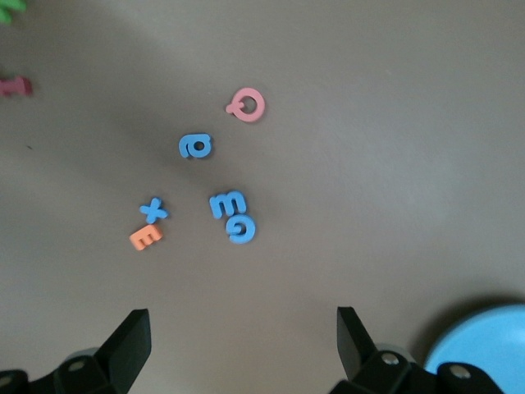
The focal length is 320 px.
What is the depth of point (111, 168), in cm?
34.4
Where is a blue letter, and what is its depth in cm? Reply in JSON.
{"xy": [239, 225], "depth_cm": 34.9}
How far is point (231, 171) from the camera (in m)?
0.339
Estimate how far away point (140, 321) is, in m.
0.136
